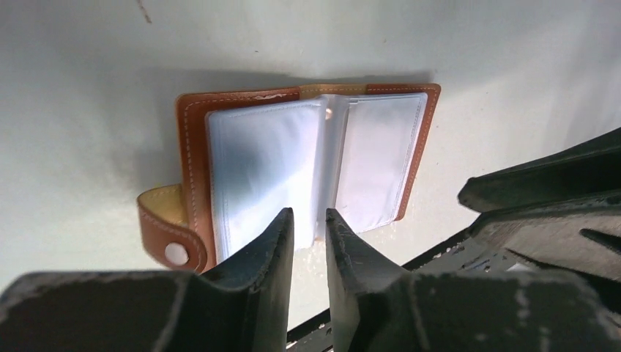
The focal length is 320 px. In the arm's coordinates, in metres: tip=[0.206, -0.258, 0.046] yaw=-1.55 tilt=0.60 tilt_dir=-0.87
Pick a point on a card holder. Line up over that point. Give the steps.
Card holder: at (277, 150)
Going straight down, the gripper lands at: (282, 185)
Gap right in the image ≈ -0.002 m
Gap up in the image ≈ 0.022 m
Image right, in the arm's axes = (cos(yaw), sin(yaw)) = (cos(-1.55), sin(-1.55)) = (0.021, -1.000)
Image up, in the arm's axes = (-sin(yaw), cos(yaw)) = (1.000, 0.021)
Move = gap right * image right + gap up * image up = -0.002 * (0.021, -1.000) + 0.022 * (1.000, 0.021) = (0.022, 0.002) m
Goal = tip + move = (0.206, -0.258) + (0.022, 0.002) = (0.228, -0.256) m
Length of the move = sqrt(0.022^2 + 0.002^2) = 0.022 m
Lined up already (within 0.02 m)? 0.022 >= 0.02, so no
